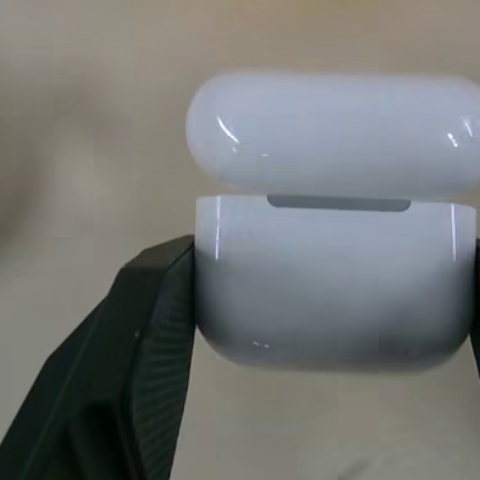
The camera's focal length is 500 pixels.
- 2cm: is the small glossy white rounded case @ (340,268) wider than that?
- Yes
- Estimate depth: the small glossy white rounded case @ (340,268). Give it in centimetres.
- About 8.2cm from the camera.
